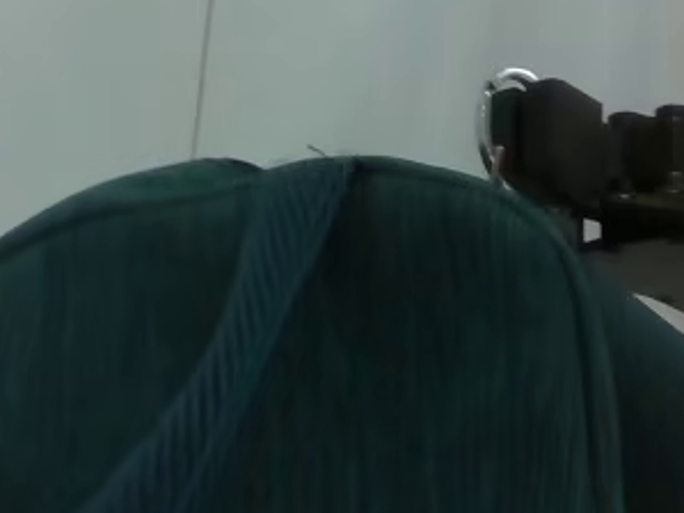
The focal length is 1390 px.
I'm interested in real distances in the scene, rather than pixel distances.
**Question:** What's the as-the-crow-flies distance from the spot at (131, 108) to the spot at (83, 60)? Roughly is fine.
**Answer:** 4 centimeters

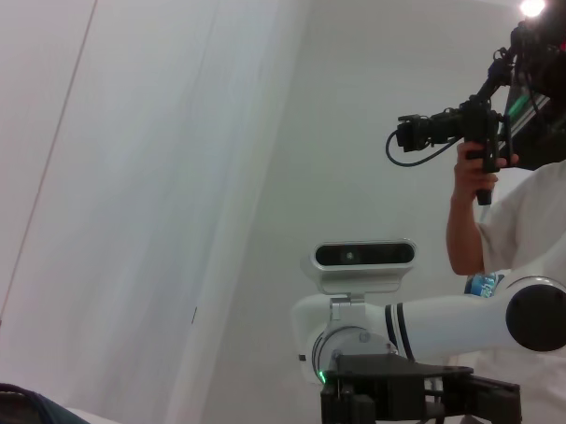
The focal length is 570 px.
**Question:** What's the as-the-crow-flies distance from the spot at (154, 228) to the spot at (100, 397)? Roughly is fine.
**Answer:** 31 centimeters

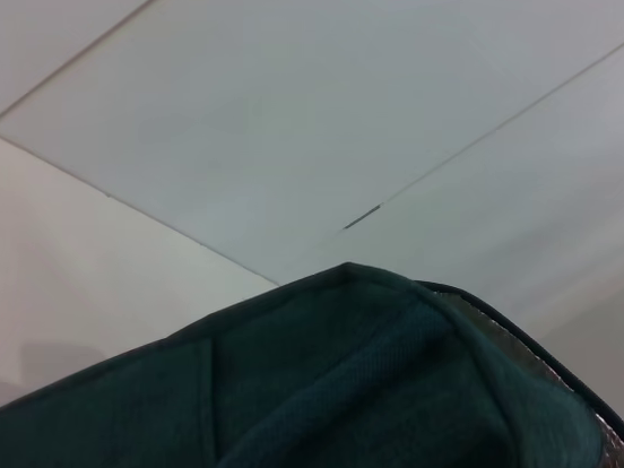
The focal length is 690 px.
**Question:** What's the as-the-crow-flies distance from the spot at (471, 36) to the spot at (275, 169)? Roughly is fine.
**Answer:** 19 centimeters

